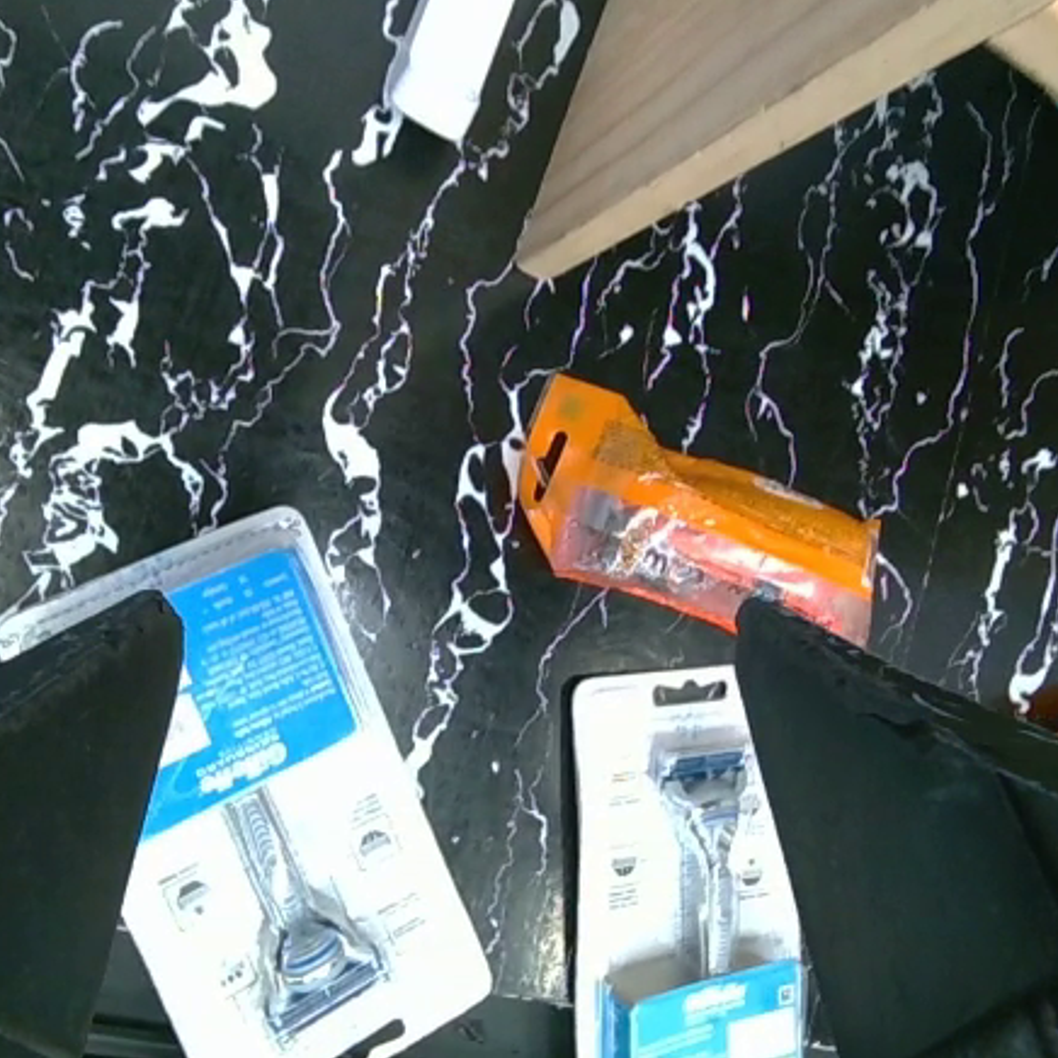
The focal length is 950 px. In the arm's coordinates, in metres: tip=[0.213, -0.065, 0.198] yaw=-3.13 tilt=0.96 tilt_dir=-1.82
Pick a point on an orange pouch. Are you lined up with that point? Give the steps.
Orange pouch: at (685, 532)
Spot straight below the gripper: (283, 578)
Offset right in the picture: about 0.148 m
Offset up in the picture: about 0.018 m
Picture right, in the arm's axes = (cos(yaw), sin(yaw)) = (cos(-3.13), sin(-3.13)) = (-1.000, -0.012)
Picture up, in the arm's axes = (-sin(yaw), cos(yaw)) = (0.012, -1.000)
Move = offset right * picture right + offset up * picture up = 0.148 * (-1.000, -0.012) + 0.018 * (0.012, -1.000) = (-0.148, -0.020) m
Target = tip + move = (0.213, -0.065) + (-0.148, -0.020) = (0.065, -0.085) m
Length of the move = sqrt((-0.148)^2 + (-0.020)^2) = 0.149 m
Lined up (within 0.02 m)? 0.149 >= 0.02, so no
